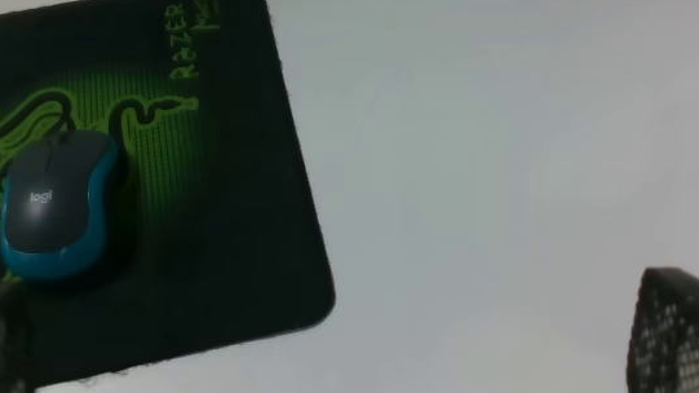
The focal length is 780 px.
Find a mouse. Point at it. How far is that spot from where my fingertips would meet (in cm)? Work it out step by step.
Where the fingertips would meet: at (330, 335), depth ≈ 12.0 cm
Mouse: at (60, 179), depth ≈ 40.3 cm
Forward = object depth − fingertip depth = 40.3 − 12.0 = 28.3 cm
Right of the fingertips ≈ -12.8 cm
Down from the fingertips ≈ -0.8 cm
Total distance = √(forward² + right² + down²) = √(28.3² + (-12.8)² + (-0.8)²) = 31.1 cm
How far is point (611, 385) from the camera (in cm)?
34.9
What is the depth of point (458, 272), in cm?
39.0
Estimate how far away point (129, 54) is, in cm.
50.7
